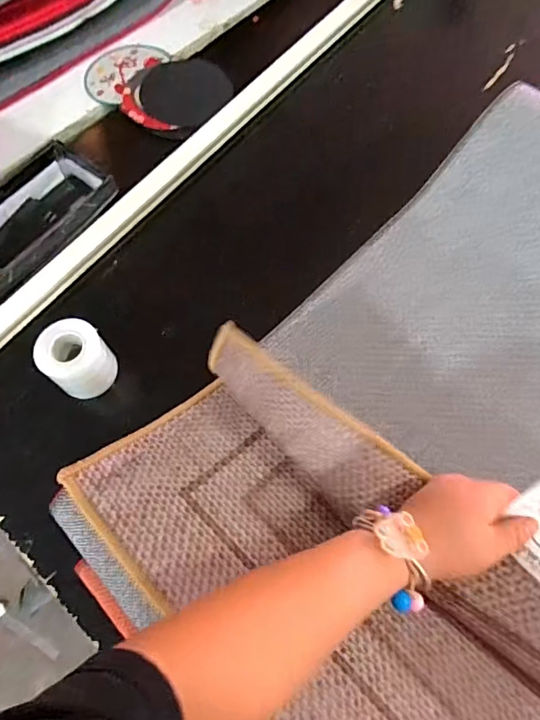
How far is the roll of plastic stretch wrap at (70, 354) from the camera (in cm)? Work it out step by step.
Edges: (43, 330), (111, 386)
Real size ~ 9.3 cm
Size in the image = sqrt((111 - 43)**2 + (386 - 330)**2) = 88 px
Focal length ~ 500 px
Depth = focal length * real size / size in the image = 500 * 9.3 / 88 = 52.8 cm
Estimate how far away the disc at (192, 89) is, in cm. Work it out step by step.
Edges: (139, 93), (233, 93)
Real size ~ 14.1 cm
Size in the image = 233 - 139 = 94 px
Depth = focal length * real size / size in the image = 500 * 14.1 / 94 = 75.0 cm
